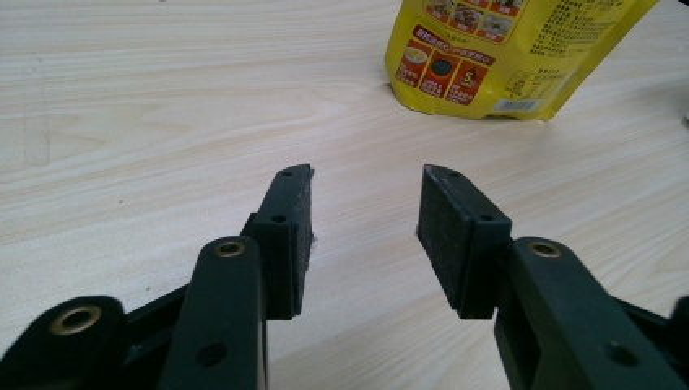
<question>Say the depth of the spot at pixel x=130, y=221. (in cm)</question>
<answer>It's 15.6 cm away.</answer>
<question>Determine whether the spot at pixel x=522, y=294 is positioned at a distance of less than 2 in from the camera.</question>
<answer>no</answer>
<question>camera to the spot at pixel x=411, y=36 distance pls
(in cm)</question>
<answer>Maybe 21.5 cm.</answer>
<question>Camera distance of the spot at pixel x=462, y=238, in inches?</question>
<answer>I'd estimate 3.2 in.</answer>
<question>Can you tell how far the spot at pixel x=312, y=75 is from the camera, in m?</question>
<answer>Somewhere near 0.242 m.</answer>
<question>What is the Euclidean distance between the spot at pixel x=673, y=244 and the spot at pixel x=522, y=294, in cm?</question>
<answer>They're about 22.0 cm apart.</answer>
